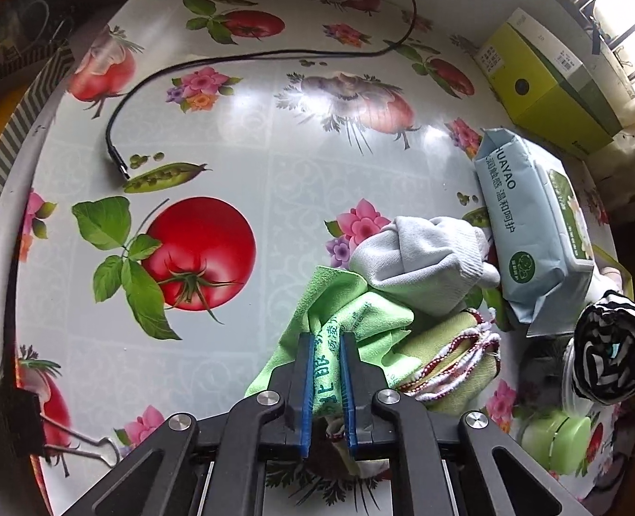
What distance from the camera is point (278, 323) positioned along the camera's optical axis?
15.4 cm

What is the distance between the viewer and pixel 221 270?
6.08 inches

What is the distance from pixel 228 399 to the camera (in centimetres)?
13.6

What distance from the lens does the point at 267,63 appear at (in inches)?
8.10

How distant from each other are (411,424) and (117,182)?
20.1cm

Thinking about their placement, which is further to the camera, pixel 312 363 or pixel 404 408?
pixel 312 363

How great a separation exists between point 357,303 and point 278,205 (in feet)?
0.262

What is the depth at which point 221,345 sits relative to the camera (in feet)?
0.472

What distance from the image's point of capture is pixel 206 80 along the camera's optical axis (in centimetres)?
18.6

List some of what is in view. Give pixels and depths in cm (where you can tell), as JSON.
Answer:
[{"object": "light green cloth", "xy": [325, 310], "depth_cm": 12.9}, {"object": "black cable", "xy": [278, 56]}, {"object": "green jar", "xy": [553, 440]}]

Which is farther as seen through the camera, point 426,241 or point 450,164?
point 450,164

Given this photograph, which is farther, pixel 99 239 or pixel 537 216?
pixel 537 216

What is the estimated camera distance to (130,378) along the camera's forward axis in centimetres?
12.5

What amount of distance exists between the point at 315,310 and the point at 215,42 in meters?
0.259

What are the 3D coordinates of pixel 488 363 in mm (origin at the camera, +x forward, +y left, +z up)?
(143, -104, -64)

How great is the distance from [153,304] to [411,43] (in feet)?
1.303

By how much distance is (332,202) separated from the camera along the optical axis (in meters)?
0.182

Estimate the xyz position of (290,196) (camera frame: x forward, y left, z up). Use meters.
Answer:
(0.176, 0.017, 0.038)
